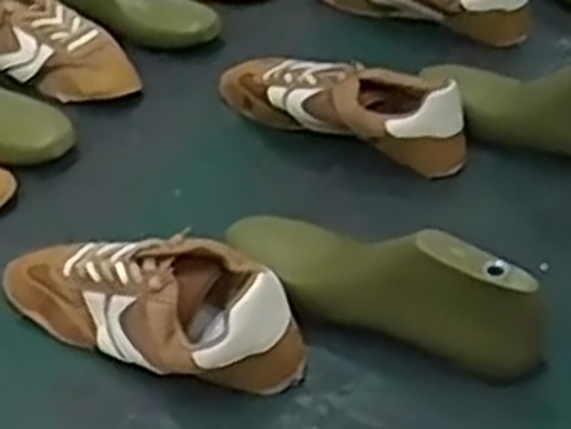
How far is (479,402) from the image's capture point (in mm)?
742

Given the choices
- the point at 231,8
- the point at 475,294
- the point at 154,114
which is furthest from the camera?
the point at 231,8

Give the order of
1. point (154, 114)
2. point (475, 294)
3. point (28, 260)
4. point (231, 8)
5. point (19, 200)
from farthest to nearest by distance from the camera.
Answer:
1. point (231, 8)
2. point (154, 114)
3. point (19, 200)
4. point (28, 260)
5. point (475, 294)

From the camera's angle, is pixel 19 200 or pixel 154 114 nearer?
pixel 19 200

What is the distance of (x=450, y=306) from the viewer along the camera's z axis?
0.721 m

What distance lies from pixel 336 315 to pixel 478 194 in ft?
0.562

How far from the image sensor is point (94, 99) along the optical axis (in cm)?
101.1

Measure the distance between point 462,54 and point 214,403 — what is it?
56.0 cm

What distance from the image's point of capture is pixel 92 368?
0.749 m

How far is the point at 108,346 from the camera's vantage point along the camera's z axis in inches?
29.62

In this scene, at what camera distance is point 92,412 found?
2.348ft

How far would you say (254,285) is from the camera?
71.9 cm

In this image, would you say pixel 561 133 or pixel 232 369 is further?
pixel 561 133

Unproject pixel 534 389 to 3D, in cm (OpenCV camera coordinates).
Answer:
(18.0, 12.6, 75.8)

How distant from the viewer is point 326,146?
94.4 cm

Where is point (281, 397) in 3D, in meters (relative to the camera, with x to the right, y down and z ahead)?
(-0.003, 0.131, 0.743)

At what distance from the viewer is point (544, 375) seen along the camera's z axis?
762 mm

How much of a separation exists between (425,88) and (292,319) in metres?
0.281

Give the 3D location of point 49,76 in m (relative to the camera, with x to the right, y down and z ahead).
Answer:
(-0.239, -0.140, 1.043)

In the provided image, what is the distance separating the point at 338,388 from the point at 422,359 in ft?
0.212

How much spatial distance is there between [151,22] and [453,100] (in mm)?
385

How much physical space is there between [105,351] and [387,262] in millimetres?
216

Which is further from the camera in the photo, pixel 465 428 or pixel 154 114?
pixel 154 114
